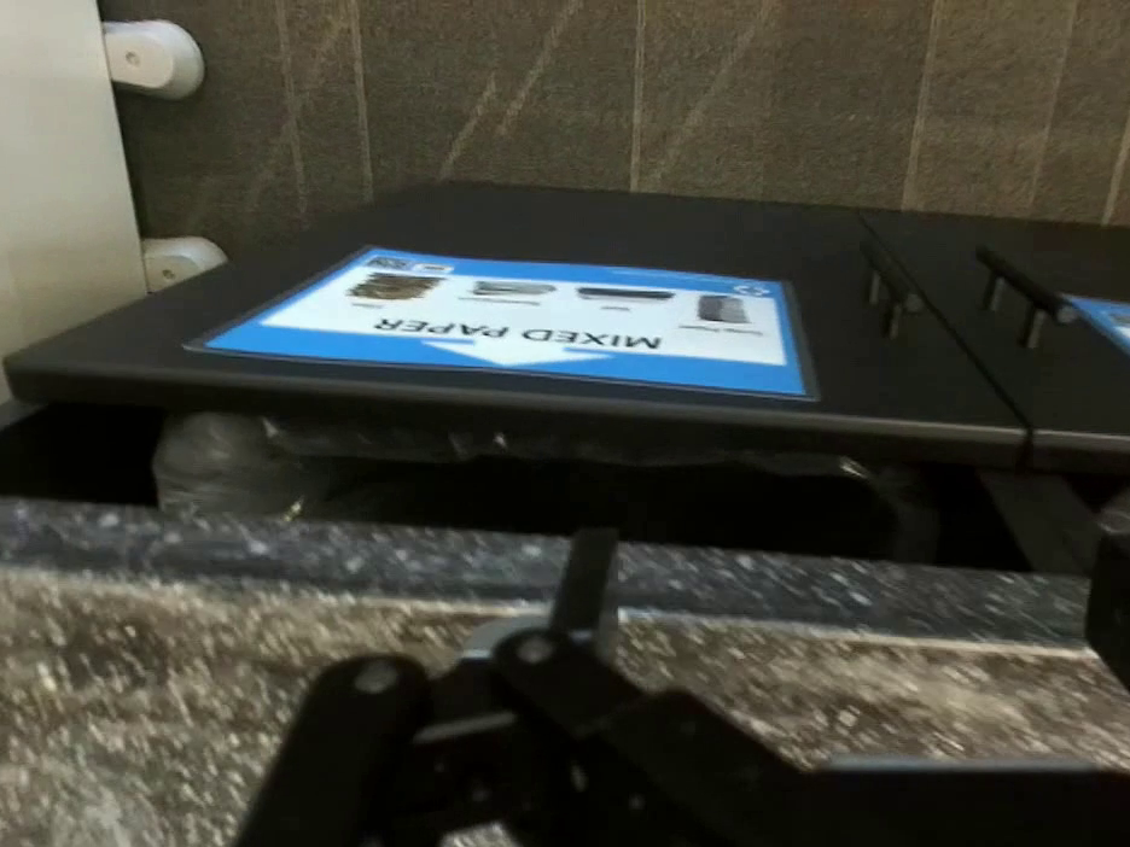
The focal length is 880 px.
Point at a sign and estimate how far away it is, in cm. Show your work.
Position in the image: (651, 327)
Edge pixels: (280, 299), (798, 338)
Size in the image = sqrt((798 - 280)^2 + (338 - 299)^2) = 519 px
Physical size: about 28.6 cm
Depth = focal length * physical size / size in the image = 880 * 28.6 / 519 = 48.5 cm
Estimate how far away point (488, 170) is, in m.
1.015
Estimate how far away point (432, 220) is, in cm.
73.1
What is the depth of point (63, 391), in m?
0.389
